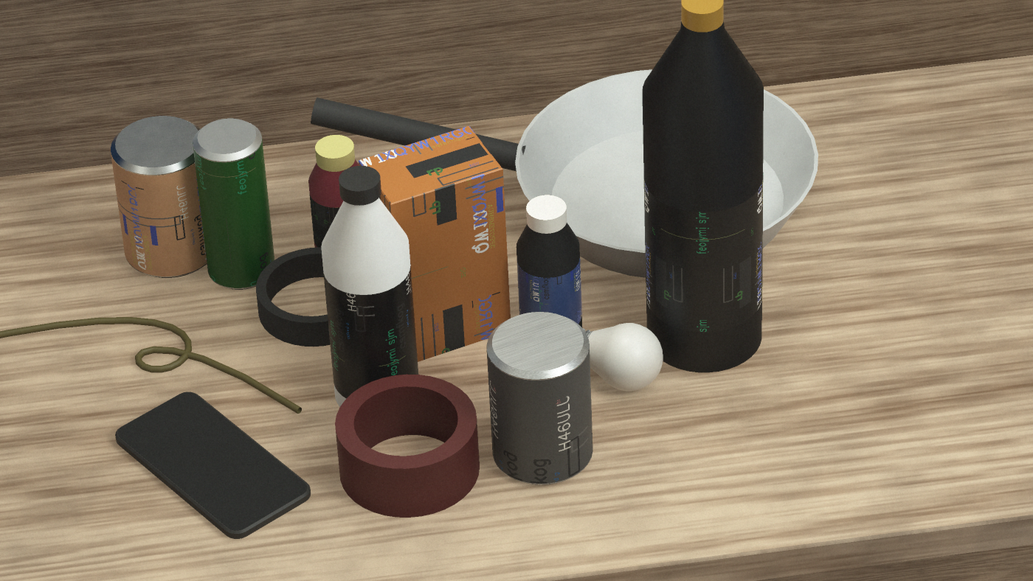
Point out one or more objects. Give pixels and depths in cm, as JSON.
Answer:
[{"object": "bottle", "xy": [549, 261], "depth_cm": 270.8}, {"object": "box", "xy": [450, 236], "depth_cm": 269.6}]

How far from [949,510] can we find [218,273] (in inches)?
24.01

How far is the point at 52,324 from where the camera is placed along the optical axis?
2800 mm

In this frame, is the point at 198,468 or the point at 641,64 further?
the point at 641,64

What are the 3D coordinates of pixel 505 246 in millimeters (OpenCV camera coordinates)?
(-9, -33, 2726)

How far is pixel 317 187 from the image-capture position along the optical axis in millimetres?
2804

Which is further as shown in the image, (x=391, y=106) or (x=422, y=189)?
(x=391, y=106)

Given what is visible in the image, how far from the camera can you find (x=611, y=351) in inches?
106.01

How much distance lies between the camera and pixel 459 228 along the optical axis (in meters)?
2.696

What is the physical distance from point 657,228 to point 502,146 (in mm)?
255

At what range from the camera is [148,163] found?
109.49 inches

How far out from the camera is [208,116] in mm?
4057

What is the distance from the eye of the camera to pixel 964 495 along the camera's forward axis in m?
2.621

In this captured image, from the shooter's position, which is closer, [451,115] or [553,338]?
[553,338]

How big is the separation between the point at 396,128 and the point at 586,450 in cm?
37.5

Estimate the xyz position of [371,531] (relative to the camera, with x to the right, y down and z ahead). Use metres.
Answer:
(-0.105, 0.174, 2.615)

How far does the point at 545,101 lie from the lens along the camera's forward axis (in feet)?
13.306

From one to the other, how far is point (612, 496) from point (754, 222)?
22.9 centimetres
